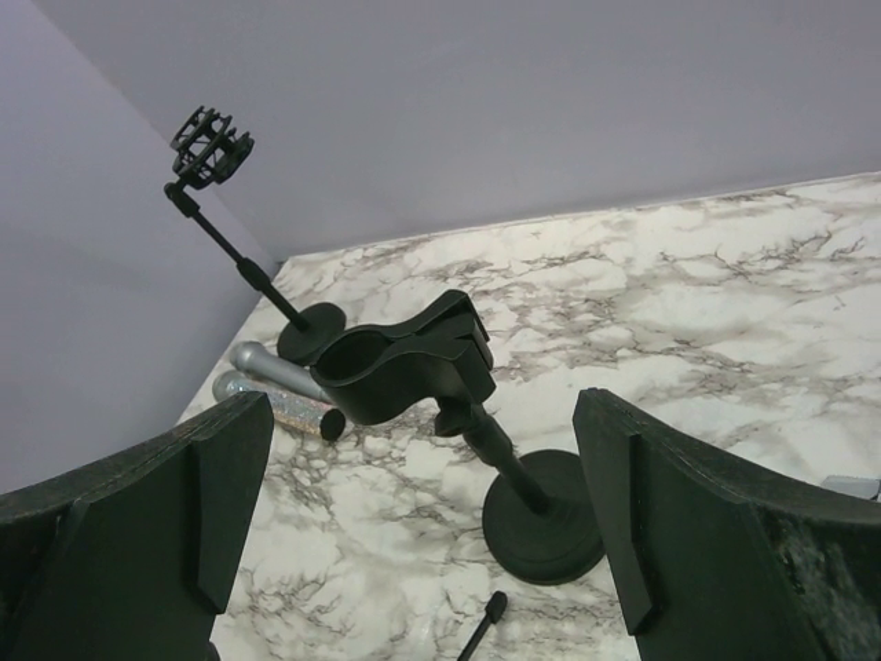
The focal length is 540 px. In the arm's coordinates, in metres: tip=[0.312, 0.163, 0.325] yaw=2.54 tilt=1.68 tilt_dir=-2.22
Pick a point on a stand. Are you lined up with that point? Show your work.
Stand: at (375, 371)
Going straight down, the gripper lands: below the picture
Error right in the picture ≈ -0.068 m
Error up in the picture ≈ 0.100 m
Picture right, in the arm's axes = (cos(yaw), sin(yaw)) = (cos(2.54), sin(2.54)) = (-0.824, 0.566)
Picture up, in the arm's axes = (-sin(yaw), cos(yaw)) = (-0.566, -0.824)
Move = error right × picture right + error up × picture up = -0.068 × (-0.824, 0.566) + 0.100 × (-0.566, -0.824) = (-0.001, -0.121) m
New position = tip + move = (0.312, 0.163) + (-0.001, -0.121) = (0.311, 0.042) m
Length of the move = √((-0.001)² + (-0.121)²) = 0.121 m
Lined up (within 0.02 m)? 0.121 ≥ 0.02, so no
